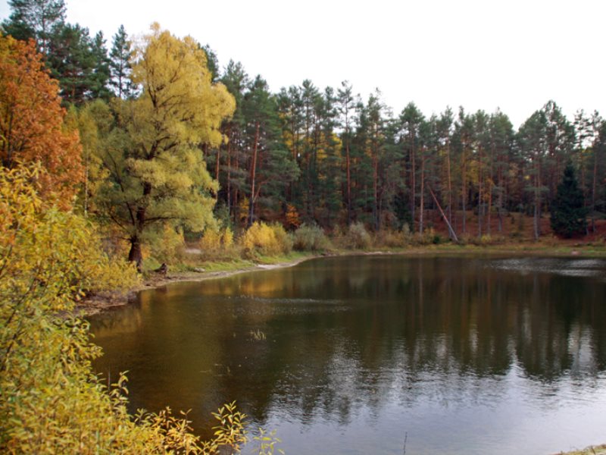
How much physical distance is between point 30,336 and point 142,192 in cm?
2057

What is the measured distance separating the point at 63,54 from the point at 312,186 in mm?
34177

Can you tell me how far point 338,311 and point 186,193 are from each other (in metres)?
10.4

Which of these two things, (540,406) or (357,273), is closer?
(540,406)

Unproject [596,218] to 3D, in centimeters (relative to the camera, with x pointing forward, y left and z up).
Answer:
(5825, -3711, 120)

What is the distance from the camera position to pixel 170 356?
40.0ft

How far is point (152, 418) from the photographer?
8.21 metres

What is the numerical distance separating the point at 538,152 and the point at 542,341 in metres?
50.6

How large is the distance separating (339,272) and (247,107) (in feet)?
73.0

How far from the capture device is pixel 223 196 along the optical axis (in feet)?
182

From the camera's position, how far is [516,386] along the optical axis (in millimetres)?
10258

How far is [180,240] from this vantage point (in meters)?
29.4

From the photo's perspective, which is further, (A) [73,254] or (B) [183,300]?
(B) [183,300]

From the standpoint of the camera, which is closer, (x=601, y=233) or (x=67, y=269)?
(x=67, y=269)

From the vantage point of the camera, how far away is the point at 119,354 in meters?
12.2

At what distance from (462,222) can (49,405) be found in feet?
232

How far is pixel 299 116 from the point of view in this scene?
6419 cm

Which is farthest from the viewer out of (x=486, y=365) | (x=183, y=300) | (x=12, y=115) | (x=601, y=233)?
(x=601, y=233)

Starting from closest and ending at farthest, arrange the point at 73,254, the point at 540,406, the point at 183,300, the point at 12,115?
the point at 73,254 < the point at 540,406 < the point at 12,115 < the point at 183,300

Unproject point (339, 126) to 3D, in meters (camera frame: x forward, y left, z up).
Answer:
(61.16, -4.88, 13.42)

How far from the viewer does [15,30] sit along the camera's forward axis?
113 ft

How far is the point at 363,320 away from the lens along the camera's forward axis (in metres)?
17.2

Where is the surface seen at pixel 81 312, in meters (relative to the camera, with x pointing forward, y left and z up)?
(4.95, 2.38, -0.91)
